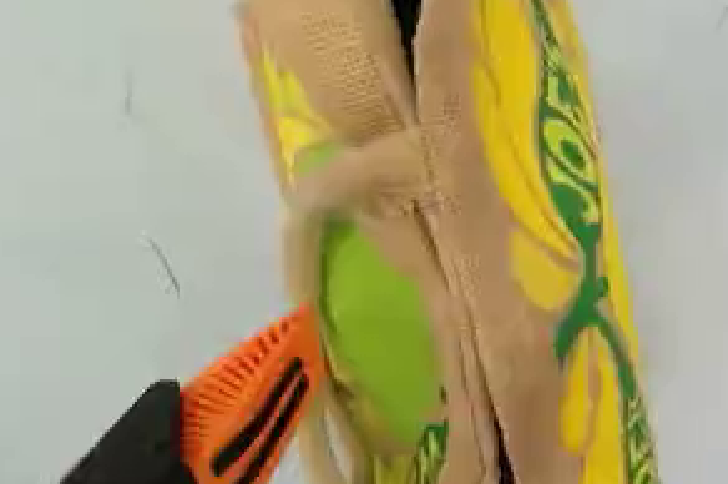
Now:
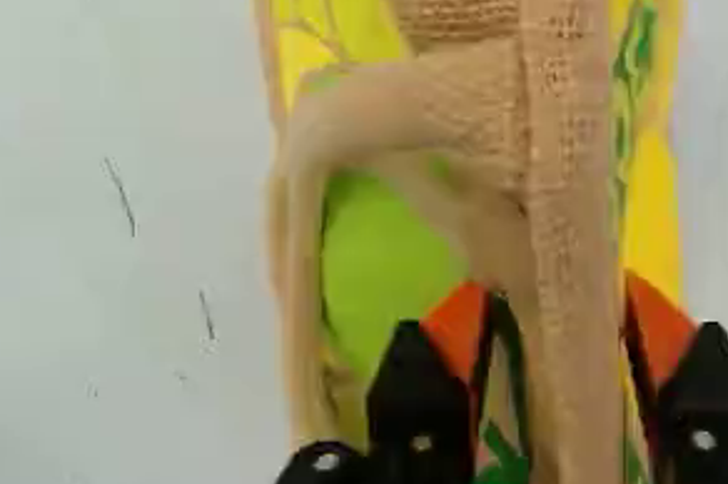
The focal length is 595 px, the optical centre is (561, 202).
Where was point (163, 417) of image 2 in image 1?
hidden
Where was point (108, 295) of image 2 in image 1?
[160, 349]
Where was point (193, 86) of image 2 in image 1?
[212, 169]
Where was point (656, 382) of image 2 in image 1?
moved
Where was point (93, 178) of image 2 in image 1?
[139, 254]
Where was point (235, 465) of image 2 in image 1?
[280, 481]
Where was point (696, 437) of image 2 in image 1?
moved
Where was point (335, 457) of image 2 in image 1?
on the gripper
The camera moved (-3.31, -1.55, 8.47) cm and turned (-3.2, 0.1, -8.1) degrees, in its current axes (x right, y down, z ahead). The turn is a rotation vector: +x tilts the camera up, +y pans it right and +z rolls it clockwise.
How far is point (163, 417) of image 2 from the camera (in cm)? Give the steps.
In image 1: hidden, so can't triangulate
Depth ≈ 39.3 cm
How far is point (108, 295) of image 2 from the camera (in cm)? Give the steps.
In image 1: (160, 349)
Lens distortion: small
Without the rotation = (160, 349) rotated by (3.2, -0.1, 8.1) degrees = (148, 257)
Shift in x = 148 − 108 = 40 px
Pixels from centre = 148 − 561 = -413 px
Depth = (focal length × move right − pixels from centre × move ahead) ÷ shift = (595 × (-3.31) − (-413) × 8.47) ÷ 40 = (-1969.45 − (-3498.11)) ÷ 40 = 1528.66 ÷ 40 = 38.2 cm
